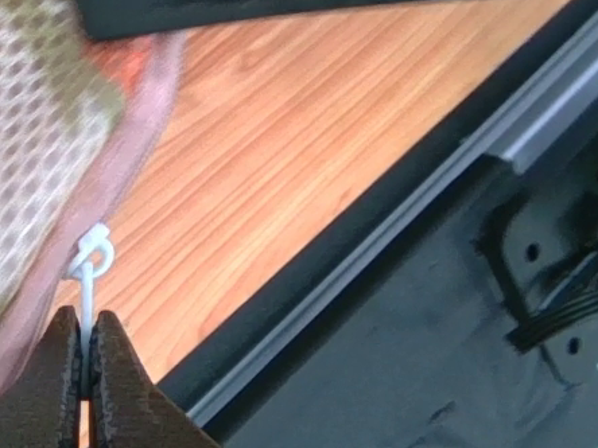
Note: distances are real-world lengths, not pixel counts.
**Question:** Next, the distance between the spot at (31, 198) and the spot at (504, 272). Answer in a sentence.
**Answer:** The distance from the spot at (31, 198) to the spot at (504, 272) is 193 millimeters.

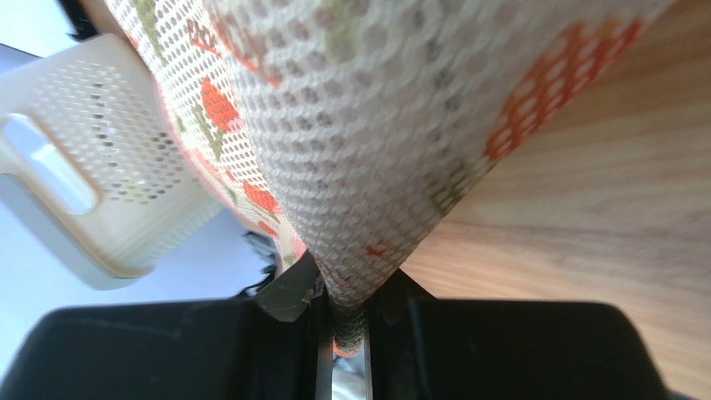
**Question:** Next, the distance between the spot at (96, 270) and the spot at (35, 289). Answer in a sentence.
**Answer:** The distance from the spot at (96, 270) to the spot at (35, 289) is 430 millimeters.

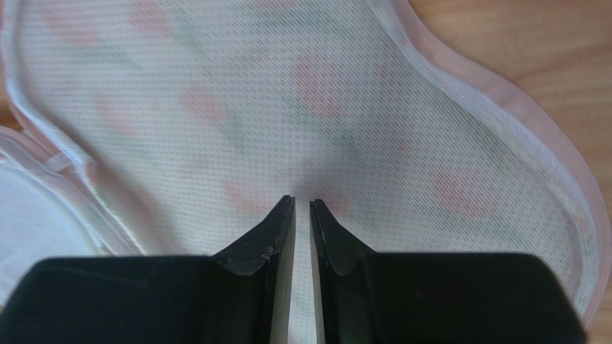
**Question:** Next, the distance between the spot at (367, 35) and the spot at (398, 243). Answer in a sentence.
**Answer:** The distance from the spot at (367, 35) to the spot at (398, 243) is 95 millimeters.

